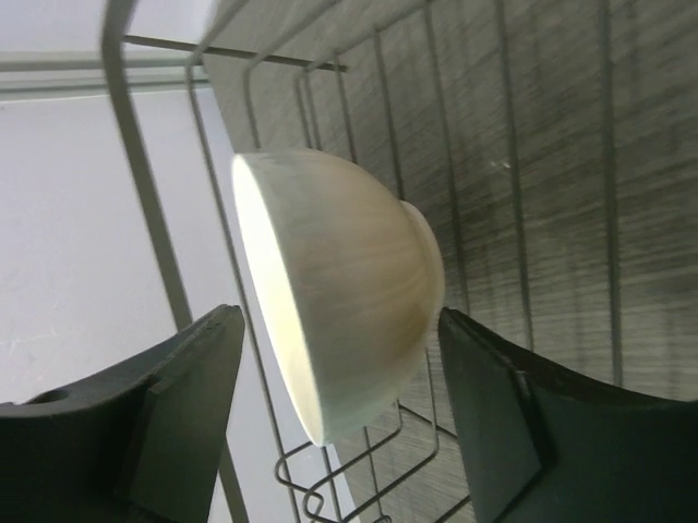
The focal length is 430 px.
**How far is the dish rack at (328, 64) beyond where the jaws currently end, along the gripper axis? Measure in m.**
approximately 0.165 meters

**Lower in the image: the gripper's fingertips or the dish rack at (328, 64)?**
the gripper's fingertips

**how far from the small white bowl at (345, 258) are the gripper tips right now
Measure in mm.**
approximately 29 millimeters

